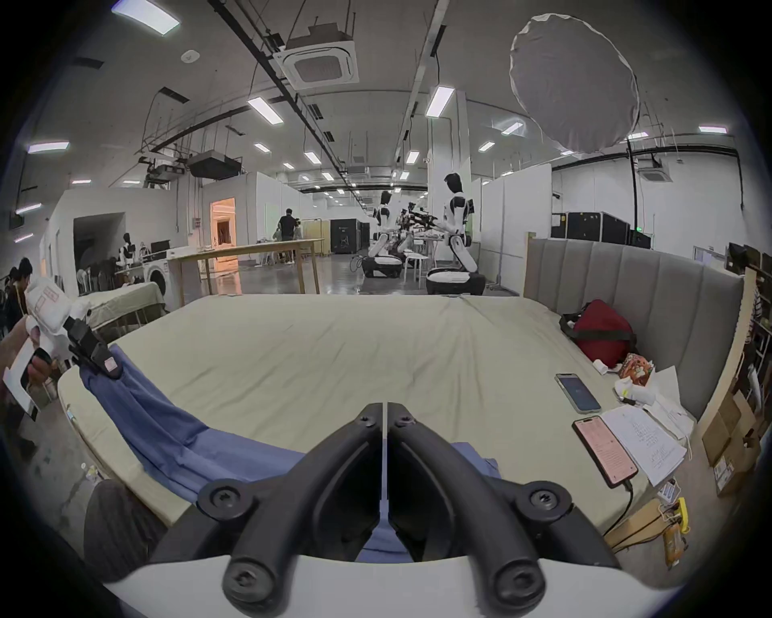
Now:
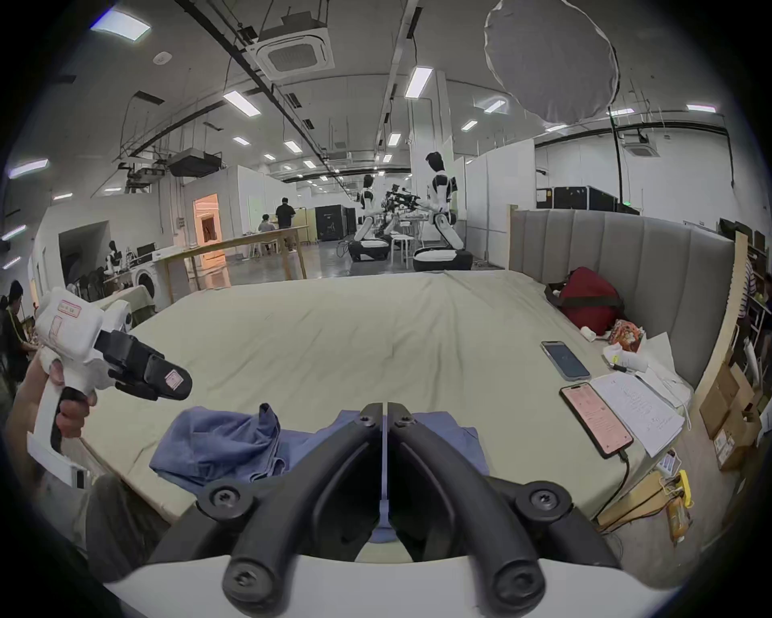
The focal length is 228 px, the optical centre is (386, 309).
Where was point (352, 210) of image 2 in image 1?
[367, 225]
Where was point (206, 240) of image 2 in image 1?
[221, 243]
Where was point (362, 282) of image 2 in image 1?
[381, 303]
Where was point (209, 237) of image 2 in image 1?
[223, 240]
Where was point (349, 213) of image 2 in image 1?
[363, 227]
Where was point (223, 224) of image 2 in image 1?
[238, 228]
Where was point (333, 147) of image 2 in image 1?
[352, 161]
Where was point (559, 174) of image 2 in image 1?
[572, 198]
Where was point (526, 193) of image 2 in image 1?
[542, 218]
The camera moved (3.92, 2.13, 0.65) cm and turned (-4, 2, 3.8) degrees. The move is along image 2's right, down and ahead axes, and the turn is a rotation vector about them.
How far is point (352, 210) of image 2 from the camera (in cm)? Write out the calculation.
Match in image 1: (367, 225)
Lens distortion: small
Without the rotation = (367, 225) rotated by (4, -2, -3.8) degrees = (352, 208)
Disparity in y = 208 - 210 = -2 px, too small to triangulate
Depth by eye ≈ 735.0 cm
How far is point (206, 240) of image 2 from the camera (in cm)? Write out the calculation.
Match in image 1: (221, 243)
Lens distortion: too large to triangulate
Depth by eye ≈ 579.5 cm
